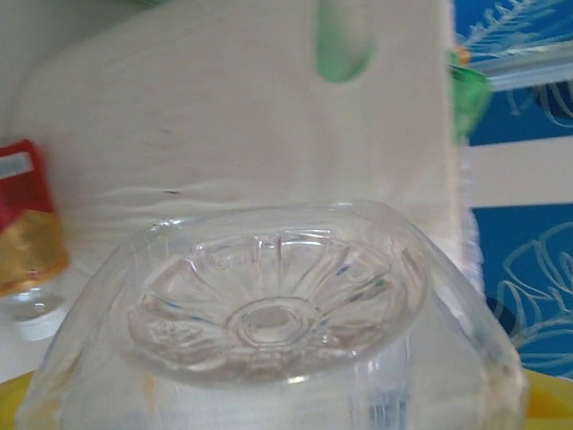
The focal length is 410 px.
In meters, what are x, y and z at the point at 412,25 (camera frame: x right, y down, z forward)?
(0.050, -0.075, 0.162)

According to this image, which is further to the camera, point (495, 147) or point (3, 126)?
point (495, 147)

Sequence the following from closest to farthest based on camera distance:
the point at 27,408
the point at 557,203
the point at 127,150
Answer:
the point at 27,408 → the point at 127,150 → the point at 557,203

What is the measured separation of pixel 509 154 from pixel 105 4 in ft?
2.138

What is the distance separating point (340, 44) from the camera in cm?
17.9

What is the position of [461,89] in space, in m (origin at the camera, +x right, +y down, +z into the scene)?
(0.076, -0.054, 0.179)

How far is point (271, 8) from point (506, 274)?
63.8cm

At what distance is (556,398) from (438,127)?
0.116 m

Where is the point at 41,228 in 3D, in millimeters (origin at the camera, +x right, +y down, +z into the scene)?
(-154, 9, 255)

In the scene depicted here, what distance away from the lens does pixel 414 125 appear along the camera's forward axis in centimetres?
16.5

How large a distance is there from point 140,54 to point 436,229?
19.2cm

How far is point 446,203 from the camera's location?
0.170 m

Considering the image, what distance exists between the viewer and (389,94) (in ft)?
0.548

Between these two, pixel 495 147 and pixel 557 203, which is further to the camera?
pixel 495 147

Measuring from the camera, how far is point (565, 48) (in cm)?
66.4

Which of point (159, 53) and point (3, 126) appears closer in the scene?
point (159, 53)

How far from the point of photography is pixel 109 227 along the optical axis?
26.9 centimetres

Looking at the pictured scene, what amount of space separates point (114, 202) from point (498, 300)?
25.15 inches

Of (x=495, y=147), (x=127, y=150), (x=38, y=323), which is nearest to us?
(x=127, y=150)

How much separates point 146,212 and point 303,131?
0.378 ft

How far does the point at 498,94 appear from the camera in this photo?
734 mm

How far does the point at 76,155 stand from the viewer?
0.853ft

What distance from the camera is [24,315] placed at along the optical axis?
10.63 inches
